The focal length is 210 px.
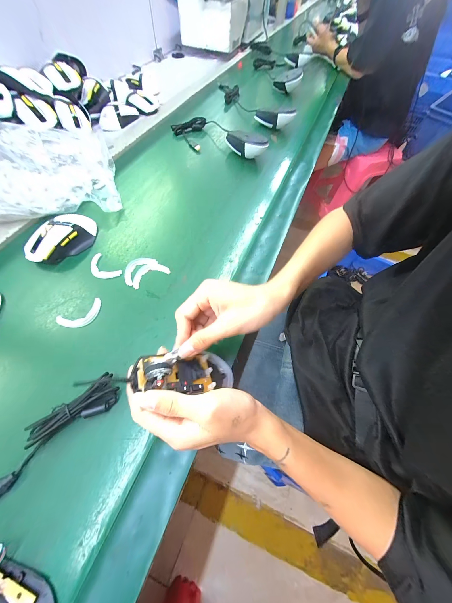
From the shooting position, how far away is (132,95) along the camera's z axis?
1.927ft

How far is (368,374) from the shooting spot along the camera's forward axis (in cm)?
25.8

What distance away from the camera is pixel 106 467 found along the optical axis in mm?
238

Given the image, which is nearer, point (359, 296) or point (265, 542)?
point (359, 296)

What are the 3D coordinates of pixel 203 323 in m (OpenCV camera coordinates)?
(-0.029, 0.029, 0.272)

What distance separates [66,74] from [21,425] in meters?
0.712

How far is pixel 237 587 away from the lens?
0.642m

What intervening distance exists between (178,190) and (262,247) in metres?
0.261

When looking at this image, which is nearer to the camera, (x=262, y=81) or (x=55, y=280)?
(x=55, y=280)

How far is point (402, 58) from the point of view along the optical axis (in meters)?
0.802

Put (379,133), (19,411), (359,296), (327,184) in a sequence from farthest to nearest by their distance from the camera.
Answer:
(327,184), (379,133), (359,296), (19,411)

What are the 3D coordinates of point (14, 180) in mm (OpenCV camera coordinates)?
(-394, -225, 392)

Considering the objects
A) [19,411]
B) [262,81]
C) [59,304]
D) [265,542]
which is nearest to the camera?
[19,411]

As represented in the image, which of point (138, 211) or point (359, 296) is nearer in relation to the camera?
point (359, 296)

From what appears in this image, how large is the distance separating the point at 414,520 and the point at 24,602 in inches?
14.51

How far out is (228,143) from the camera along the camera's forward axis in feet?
1.743

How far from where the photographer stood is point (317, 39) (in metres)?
0.935

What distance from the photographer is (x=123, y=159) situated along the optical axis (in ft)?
1.692

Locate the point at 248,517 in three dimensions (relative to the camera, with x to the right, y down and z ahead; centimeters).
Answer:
(7.9, 77.1, 75.4)

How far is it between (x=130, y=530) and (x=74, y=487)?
76 millimetres

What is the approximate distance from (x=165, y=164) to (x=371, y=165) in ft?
3.585

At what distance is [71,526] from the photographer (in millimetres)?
214

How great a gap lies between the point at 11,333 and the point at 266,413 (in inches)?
14.28
